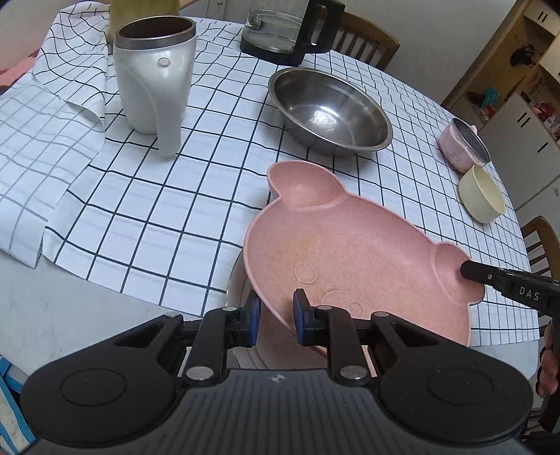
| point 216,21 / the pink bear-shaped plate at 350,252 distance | 66.4 cm. |
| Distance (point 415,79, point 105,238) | 153.2 cm. |
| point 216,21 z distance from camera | 49.6 cm. |
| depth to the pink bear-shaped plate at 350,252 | 20.7 cm. |
